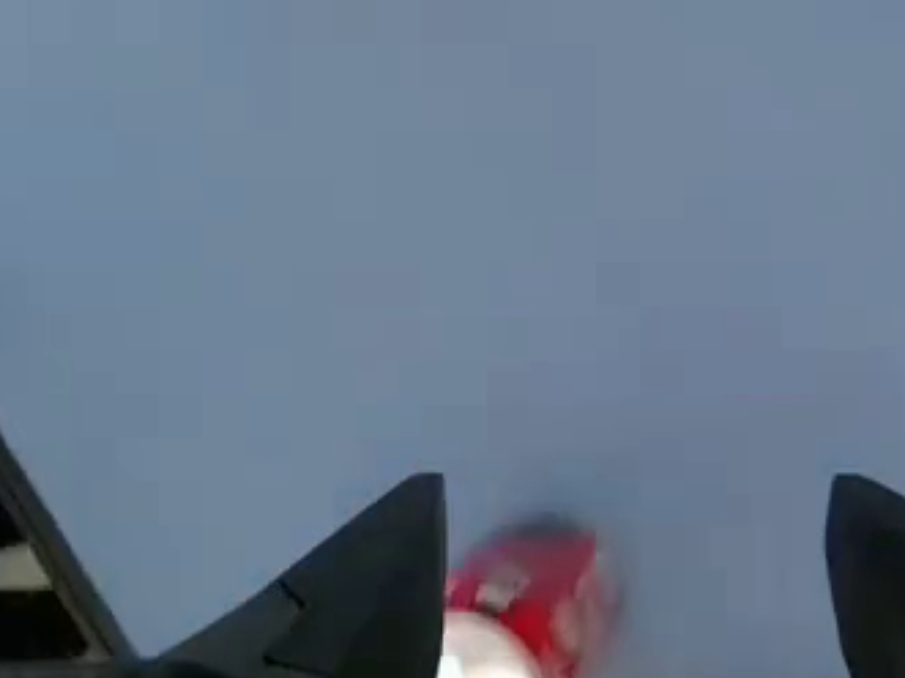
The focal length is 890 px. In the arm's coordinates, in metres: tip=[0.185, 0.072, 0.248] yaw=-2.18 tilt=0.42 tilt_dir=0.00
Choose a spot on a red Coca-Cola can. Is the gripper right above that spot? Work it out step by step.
Red Coca-Cola can: at (531, 594)
Where the gripper would land: (745, 402)
Offset right in the picture ≈ -0.058 m
Offset up in the picture ≈ -0.053 m
Picture right, in the arm's axes = (cos(yaw), sin(yaw)) = (cos(-2.18), sin(-2.18)) = (-0.572, -0.820)
Picture up, in the arm's axes = (-sin(yaw), cos(yaw)) = (0.820, -0.572)
Move = offset right × picture right + offset up × picture up = -0.058 × (-0.572, -0.820) + (-0.053) × (0.820, -0.572) = (-0.010, 0.078) m
Goal = tip + move = (0.185, 0.072) + (-0.010, 0.078) = (0.175, 0.150) m
Length of the move = √((-0.010)² + 0.078²) = 0.079 m
Lined up (within 0.02 m)? 0.079 ≥ 0.02, so no
